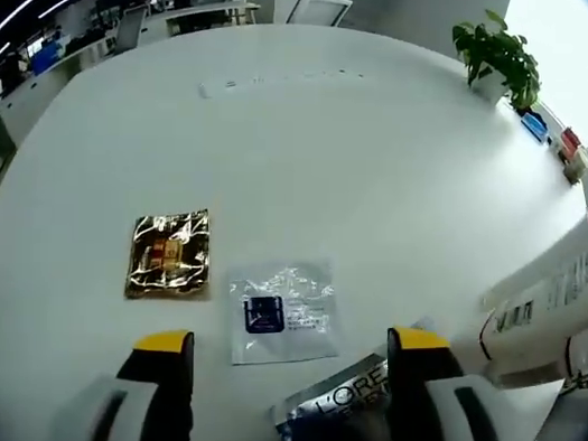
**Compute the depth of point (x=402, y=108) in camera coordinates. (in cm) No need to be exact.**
The camera sees point (x=402, y=108) at a depth of 31 cm.

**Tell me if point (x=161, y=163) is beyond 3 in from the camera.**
Yes

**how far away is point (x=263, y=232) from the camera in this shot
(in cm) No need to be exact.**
The camera is separated from point (x=263, y=232) by 16 cm.

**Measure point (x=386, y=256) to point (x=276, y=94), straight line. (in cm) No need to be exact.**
The straight-line distance between point (x=386, y=256) and point (x=276, y=94) is 24 cm.

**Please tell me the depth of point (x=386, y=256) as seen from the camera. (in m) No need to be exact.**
The distance from the camera to point (x=386, y=256) is 0.16 m.

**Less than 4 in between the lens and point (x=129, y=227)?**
No

